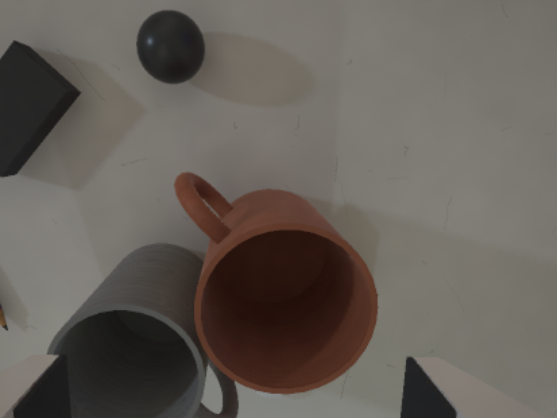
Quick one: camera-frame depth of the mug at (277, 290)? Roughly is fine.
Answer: 31 cm
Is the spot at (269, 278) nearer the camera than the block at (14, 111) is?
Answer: No
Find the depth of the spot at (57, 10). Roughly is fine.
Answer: 27 cm
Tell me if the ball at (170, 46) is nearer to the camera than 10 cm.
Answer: No
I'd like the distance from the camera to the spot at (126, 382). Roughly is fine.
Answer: 25 cm
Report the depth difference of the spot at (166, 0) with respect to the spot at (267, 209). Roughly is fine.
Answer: 5 cm
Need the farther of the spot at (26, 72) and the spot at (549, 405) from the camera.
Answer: The spot at (549, 405)
